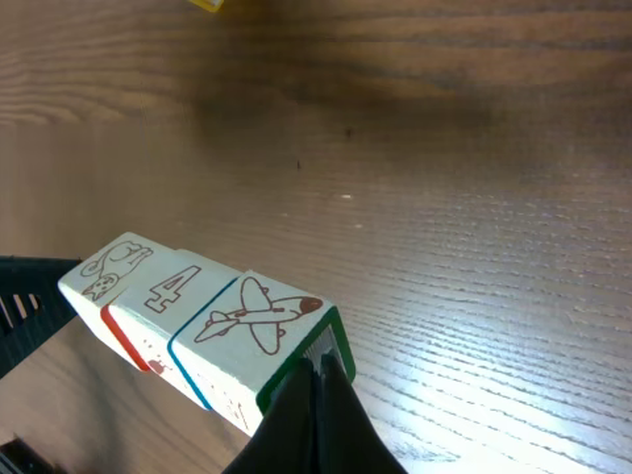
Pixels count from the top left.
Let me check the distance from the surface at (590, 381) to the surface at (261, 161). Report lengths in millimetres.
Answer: 205 mm
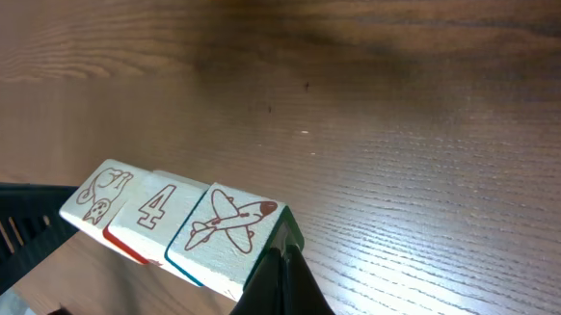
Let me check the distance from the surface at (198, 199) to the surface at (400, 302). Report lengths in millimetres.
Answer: 168 mm
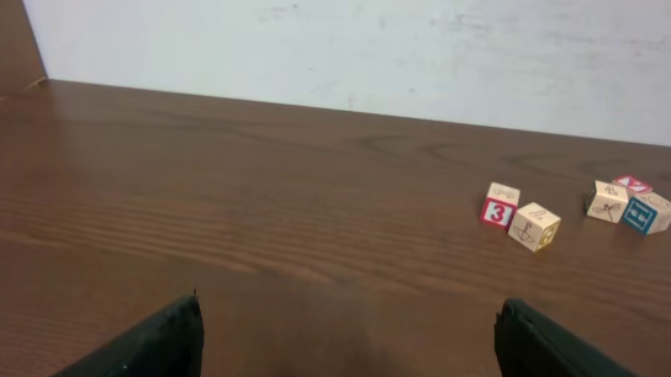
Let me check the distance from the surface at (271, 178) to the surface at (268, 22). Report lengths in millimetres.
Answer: 246 mm
